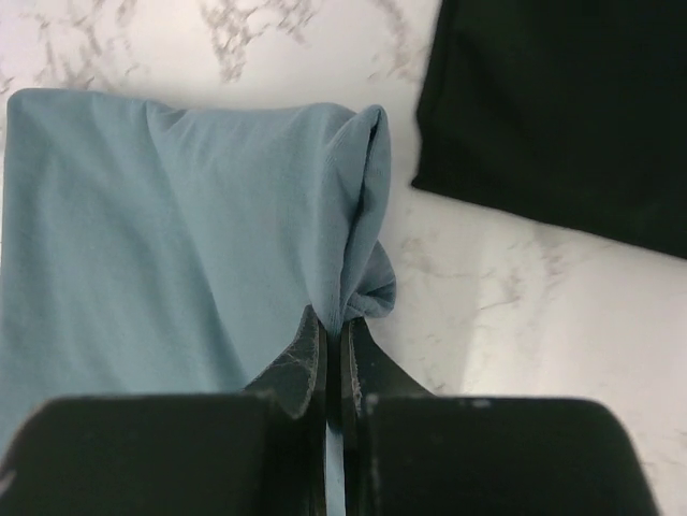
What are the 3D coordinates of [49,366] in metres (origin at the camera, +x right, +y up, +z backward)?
(-0.182, -0.067, -0.259)

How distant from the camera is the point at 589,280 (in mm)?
260

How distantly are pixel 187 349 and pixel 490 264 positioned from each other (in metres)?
0.189

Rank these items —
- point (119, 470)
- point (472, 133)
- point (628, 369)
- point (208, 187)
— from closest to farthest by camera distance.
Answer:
point (119, 470)
point (208, 187)
point (472, 133)
point (628, 369)

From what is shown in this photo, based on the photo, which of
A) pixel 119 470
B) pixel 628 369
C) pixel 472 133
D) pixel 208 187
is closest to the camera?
pixel 119 470

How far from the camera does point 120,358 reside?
0.253 m

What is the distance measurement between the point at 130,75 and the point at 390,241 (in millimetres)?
188

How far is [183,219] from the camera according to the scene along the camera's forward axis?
23.5 cm

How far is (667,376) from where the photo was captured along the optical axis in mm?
264

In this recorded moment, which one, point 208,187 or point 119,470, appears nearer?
point 119,470

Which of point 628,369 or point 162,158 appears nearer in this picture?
point 162,158

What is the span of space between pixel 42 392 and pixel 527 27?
1.192 ft

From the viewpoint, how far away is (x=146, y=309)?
0.247 metres

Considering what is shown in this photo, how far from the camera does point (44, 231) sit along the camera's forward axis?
255 millimetres

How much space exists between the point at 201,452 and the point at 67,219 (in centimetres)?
27.4

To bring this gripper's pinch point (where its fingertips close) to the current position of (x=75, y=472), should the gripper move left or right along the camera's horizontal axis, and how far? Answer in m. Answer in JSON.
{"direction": "left", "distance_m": 0.018}

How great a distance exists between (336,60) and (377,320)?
161 mm

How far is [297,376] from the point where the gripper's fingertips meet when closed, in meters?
0.063

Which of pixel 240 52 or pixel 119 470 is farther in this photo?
pixel 240 52

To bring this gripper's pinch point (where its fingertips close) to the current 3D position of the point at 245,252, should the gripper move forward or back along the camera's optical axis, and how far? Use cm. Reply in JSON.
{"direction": "forward", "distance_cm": 6.0}

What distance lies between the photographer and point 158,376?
248 mm

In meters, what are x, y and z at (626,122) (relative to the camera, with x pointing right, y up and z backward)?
(0.162, 0.078, -0.236)

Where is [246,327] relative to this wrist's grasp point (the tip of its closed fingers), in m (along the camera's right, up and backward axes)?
(-0.047, -0.014, -0.067)

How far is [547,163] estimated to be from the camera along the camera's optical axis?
24.0cm

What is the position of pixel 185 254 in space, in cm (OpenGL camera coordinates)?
(-8.9, 0.3, -23.9)

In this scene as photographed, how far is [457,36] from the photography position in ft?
0.783

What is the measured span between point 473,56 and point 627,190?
0.117 m
